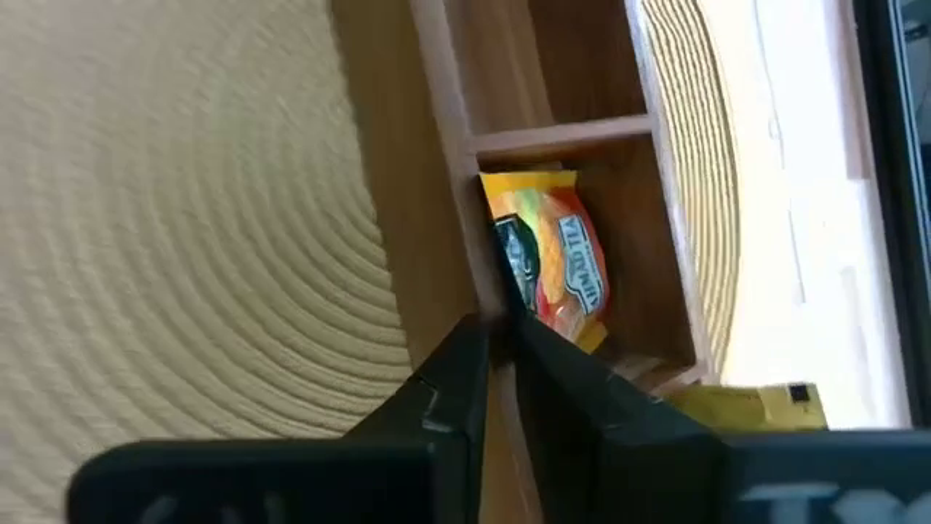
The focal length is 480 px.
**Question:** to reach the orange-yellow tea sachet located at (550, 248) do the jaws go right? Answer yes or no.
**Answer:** Yes

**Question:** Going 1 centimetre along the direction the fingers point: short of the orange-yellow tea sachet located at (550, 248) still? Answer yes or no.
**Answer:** Yes

